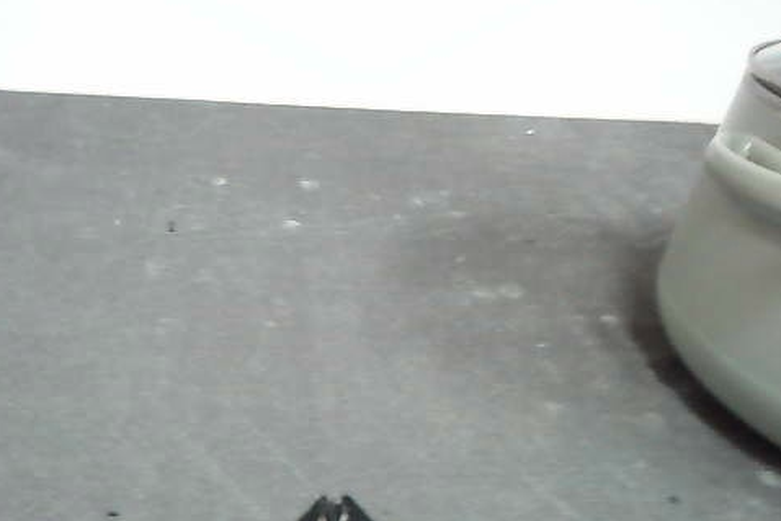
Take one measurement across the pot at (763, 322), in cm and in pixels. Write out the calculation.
Physical size ≈ 17.6 cm
Opposite edges: (749, 49), (749, 427)
Size in pixels = 427 - 49 = 378 px
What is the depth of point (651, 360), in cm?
38.4
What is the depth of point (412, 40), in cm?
69.4
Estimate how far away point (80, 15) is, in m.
0.646
